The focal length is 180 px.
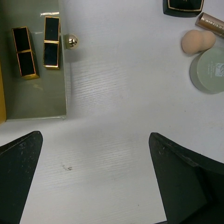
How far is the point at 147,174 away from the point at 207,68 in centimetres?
21.0

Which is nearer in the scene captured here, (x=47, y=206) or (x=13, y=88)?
(x=13, y=88)

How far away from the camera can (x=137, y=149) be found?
0.330 metres

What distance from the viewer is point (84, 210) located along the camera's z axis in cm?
32.3

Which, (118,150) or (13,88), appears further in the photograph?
(118,150)

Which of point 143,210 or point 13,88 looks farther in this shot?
point 143,210

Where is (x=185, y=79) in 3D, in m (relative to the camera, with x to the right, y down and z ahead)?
(0.134, -0.059, 0.337)

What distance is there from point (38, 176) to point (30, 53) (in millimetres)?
207

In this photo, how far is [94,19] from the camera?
31.8 cm

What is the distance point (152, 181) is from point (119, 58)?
23.0cm

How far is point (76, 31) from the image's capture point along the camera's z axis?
316 millimetres

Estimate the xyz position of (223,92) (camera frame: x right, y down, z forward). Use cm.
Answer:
(20.5, -3.6, 34.4)

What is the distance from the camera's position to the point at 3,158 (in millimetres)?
89

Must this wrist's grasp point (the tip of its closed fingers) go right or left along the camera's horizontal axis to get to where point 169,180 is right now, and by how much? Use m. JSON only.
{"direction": "right", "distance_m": 0.047}

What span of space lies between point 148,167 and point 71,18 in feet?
0.974

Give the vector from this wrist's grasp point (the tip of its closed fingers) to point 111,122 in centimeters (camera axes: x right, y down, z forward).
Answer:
(1.3, -0.1, 17.6)

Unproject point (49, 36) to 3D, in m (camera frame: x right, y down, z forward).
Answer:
(-0.092, -0.112, 0.265)

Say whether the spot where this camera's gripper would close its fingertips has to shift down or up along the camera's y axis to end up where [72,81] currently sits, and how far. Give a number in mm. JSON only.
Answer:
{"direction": "up", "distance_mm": 73}

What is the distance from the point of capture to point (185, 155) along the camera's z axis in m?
0.095

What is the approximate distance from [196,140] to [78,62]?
25.5 cm

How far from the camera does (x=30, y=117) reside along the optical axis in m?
0.227

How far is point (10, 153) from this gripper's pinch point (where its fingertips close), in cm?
6.7

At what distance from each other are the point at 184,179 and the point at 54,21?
270mm

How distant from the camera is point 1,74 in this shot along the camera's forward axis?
0.213 m

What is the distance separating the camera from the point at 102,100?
1.058 feet
